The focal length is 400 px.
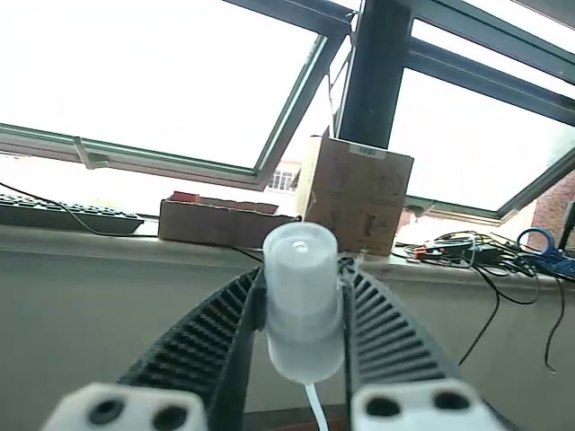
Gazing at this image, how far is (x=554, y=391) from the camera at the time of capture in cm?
89.7

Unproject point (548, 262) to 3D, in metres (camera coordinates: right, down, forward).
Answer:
(0.561, 0.103, 0.881)

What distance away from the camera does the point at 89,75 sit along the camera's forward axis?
69.2 cm

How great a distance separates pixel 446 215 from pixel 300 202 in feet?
1.78

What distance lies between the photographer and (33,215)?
1.669 ft

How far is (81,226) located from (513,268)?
791mm

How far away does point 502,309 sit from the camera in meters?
0.80

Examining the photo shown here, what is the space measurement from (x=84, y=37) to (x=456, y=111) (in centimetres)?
75.7

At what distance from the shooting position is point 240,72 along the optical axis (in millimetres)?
737

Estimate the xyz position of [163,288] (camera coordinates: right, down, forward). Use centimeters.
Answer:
(-16.9, 9.9, 54.9)

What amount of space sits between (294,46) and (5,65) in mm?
479

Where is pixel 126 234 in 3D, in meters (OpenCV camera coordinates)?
(-0.211, 0.025, 0.527)

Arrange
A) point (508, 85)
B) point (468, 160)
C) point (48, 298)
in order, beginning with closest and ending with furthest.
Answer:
1. point (48, 298)
2. point (508, 85)
3. point (468, 160)

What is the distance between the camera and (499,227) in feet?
3.75

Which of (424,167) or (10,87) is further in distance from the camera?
(424,167)

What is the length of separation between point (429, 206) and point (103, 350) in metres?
0.81

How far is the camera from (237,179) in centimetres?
85.0

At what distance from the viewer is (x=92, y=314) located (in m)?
0.52

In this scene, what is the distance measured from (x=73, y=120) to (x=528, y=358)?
39.92 inches

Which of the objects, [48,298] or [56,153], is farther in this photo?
[56,153]

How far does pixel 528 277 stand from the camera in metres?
0.81

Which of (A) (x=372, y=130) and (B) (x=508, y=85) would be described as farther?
(B) (x=508, y=85)

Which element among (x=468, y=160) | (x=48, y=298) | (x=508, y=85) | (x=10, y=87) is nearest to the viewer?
(x=48, y=298)
